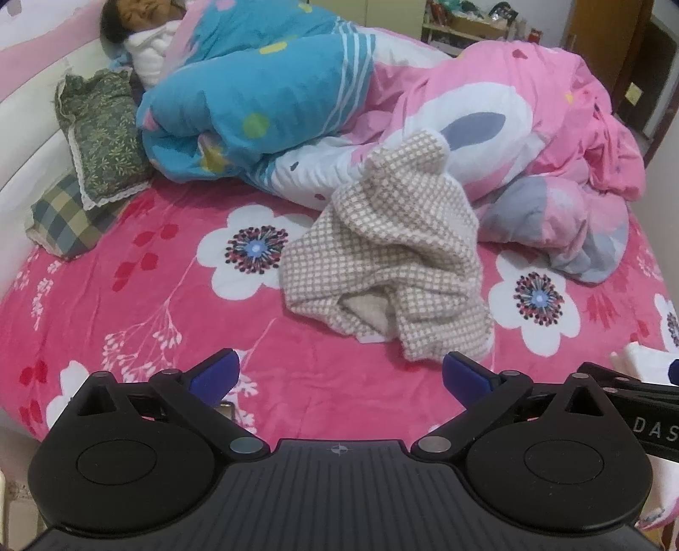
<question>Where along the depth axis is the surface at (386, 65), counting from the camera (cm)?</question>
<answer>approx. 54.9 cm</answer>
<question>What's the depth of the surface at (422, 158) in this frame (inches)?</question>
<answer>approx. 16.3 in</answer>
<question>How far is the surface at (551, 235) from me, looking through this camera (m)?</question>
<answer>approx. 0.519 m</answer>
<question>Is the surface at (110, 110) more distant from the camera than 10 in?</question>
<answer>yes</answer>
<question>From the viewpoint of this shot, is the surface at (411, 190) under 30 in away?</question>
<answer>yes</answer>
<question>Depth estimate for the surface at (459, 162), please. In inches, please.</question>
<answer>approx. 19.7 in</answer>
